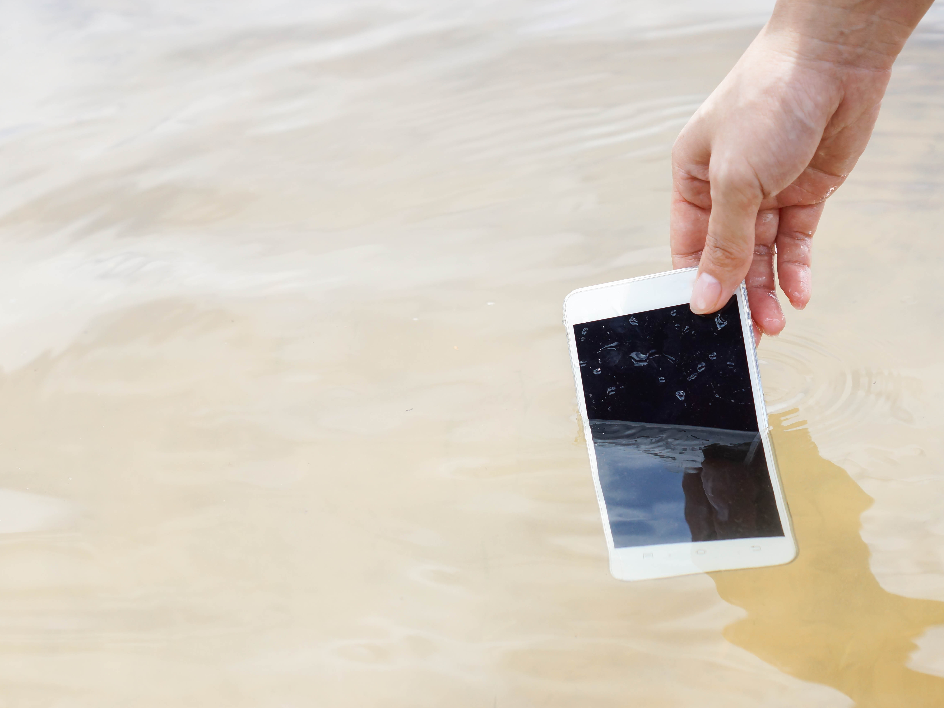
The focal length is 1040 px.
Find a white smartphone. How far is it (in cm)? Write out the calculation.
Location: (676, 430)
Edge pixels: (630, 280), (717, 568)
Span in the image = sqrt((717 - 630)**2 + (568 - 280)**2) = 301 px
True span ~ 13.2 cm
Distance = focal length * true span / span in the image = 1040 * 13.2 / 301 = 45.6 cm
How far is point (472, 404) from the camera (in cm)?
51.5
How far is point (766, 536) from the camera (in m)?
0.43
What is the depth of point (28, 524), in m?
0.48
